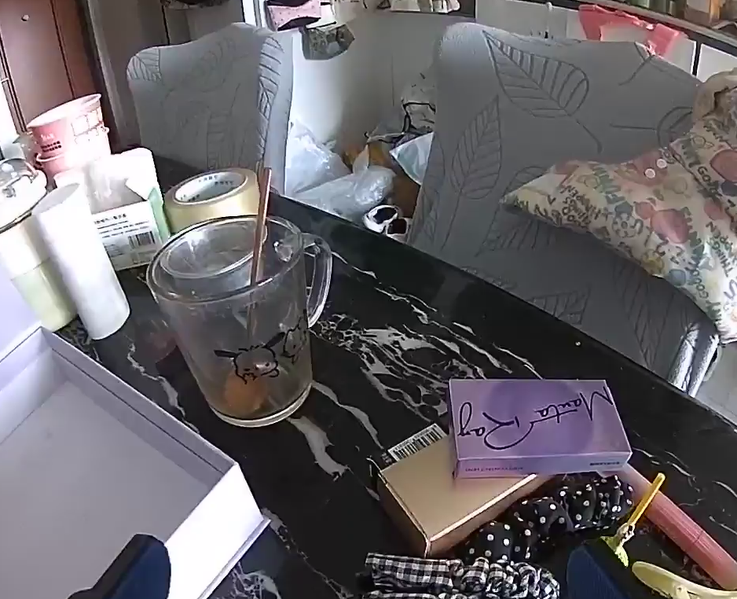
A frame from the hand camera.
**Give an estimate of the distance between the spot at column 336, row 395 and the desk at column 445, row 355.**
They're about 8.2 cm apart.

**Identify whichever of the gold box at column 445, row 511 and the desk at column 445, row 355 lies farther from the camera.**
The desk is the more distant one.

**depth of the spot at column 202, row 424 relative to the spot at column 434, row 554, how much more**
Roughly 9.3 cm farther from the camera.

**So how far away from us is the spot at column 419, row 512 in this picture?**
Roughly 20.0 cm.

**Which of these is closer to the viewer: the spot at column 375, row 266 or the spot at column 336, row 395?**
the spot at column 336, row 395

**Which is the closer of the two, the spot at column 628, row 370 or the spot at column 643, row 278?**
The spot at column 628, row 370 is in front.

